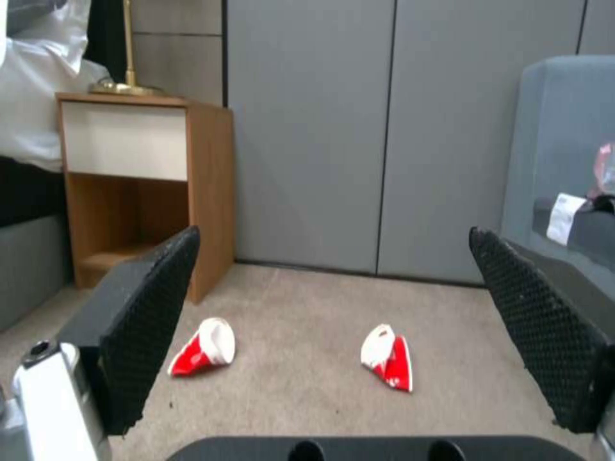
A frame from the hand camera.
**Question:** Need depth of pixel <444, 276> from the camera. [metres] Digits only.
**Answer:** 1.126

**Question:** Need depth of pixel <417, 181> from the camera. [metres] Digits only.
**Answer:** 1.066

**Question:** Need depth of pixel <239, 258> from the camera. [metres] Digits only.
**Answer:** 1.248

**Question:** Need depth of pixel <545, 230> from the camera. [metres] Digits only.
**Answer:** 0.777

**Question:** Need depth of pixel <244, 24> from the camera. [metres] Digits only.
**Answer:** 1.045

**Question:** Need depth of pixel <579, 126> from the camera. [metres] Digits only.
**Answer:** 0.788

